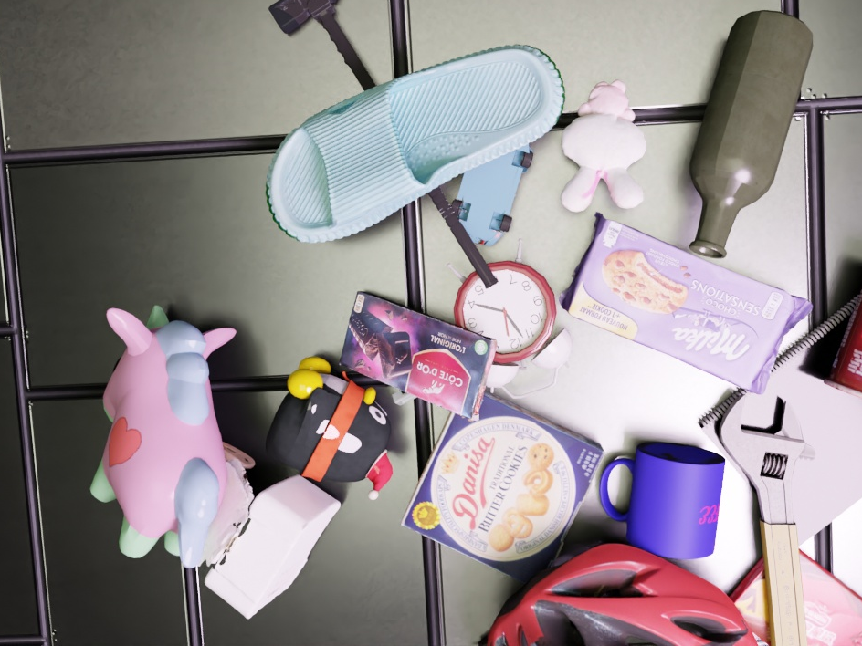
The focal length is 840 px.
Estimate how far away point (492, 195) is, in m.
0.751
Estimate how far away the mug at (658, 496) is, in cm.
76.0
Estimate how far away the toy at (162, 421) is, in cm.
72.8
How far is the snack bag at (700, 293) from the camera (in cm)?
74.9
